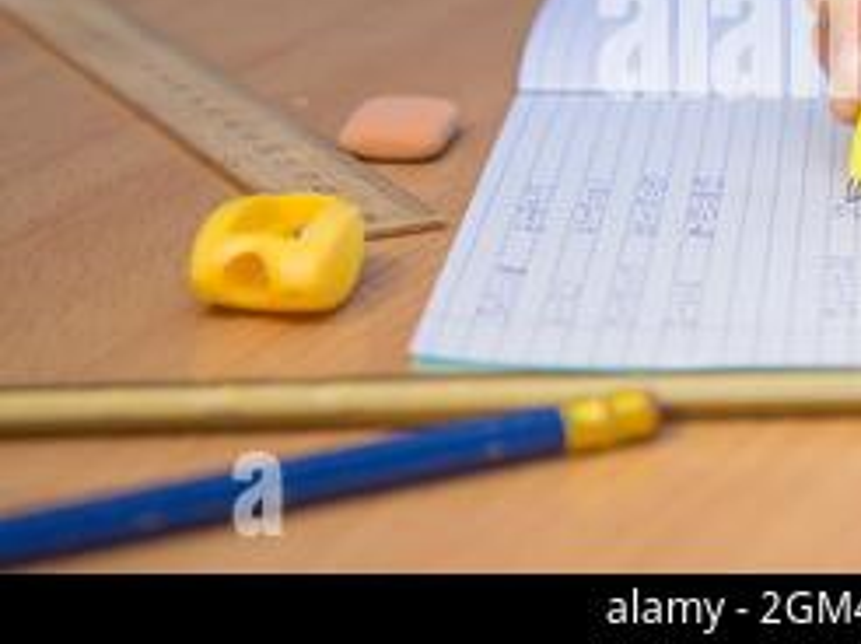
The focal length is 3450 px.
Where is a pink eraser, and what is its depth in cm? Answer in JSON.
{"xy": [400, 127], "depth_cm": 75.5}
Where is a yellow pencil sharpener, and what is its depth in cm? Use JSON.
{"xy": [281, 253], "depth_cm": 66.0}
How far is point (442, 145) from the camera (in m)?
0.755
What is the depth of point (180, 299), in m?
0.672
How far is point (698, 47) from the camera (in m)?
0.834
